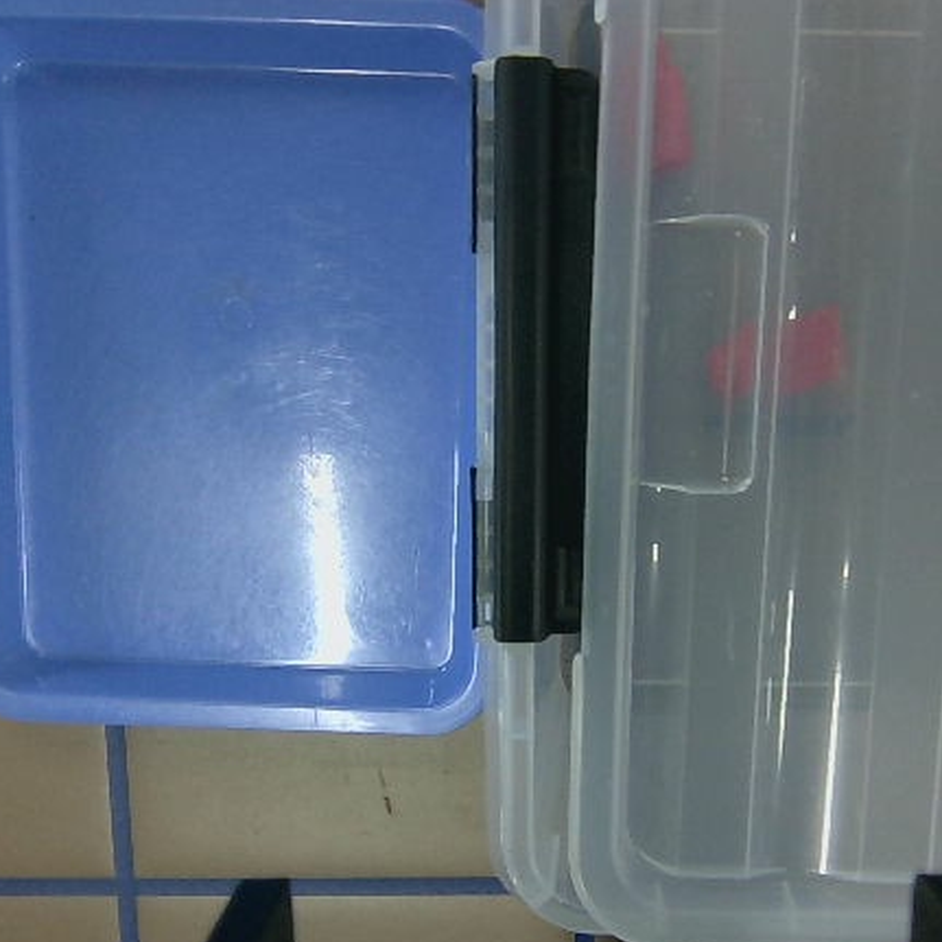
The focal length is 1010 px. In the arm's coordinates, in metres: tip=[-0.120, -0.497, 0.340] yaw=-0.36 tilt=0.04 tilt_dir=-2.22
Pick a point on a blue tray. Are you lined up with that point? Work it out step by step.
Blue tray: at (202, 296)
Going straight down, the gripper lands at: (574, 627)
Offset right in the image ≈ -0.171 m
Offset up in the image ≈ 0.120 m
Image right, in the arm's axes = (cos(yaw), sin(yaw)) = (cos(-0.36), sin(-0.36)) = (0.936, -0.352)
Image up, in the arm's axes = (-sin(yaw), cos(yaw)) = (0.352, 0.936)
Move = offset right × image right + offset up × image up = -0.171 × (0.936, -0.352) + 0.120 × (0.352, 0.936) = (-0.118, 0.173) m
New position = tip + move = (-0.120, -0.497) + (-0.118, 0.173) = (-0.238, -0.324) m
Length of the move = √((-0.118)² + 0.173²) = 0.209 m
Lined up (within 0.02 m)? 0.209 ≥ 0.02, so no
